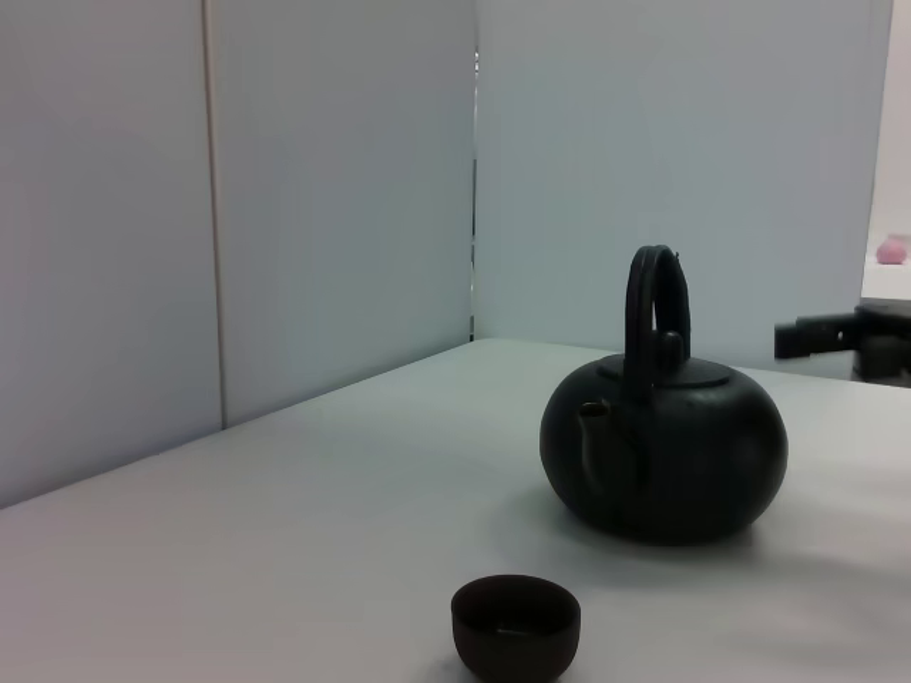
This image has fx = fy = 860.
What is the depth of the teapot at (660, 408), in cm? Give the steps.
Physical span ~ 11.5 cm
Opposite edges: (549, 481), (726, 366)
Span in pixels = sqrt((726 - 549)**2 + (481 - 366)**2) = 211 px
Depth = focal length * physical span / span in pixels = 860 * 11.5 / 211 = 46.9 cm
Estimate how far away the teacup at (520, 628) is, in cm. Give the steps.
Physical span ~ 4.8 cm
Opposite edges: (453, 628), (580, 628)
Span in pixels = 580 - 453 = 127 px
Depth = focal length * physical span / span in pixels = 860 * 4.8 / 127 = 32.5 cm
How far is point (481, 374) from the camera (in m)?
0.843
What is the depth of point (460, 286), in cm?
98.0
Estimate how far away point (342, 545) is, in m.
0.466
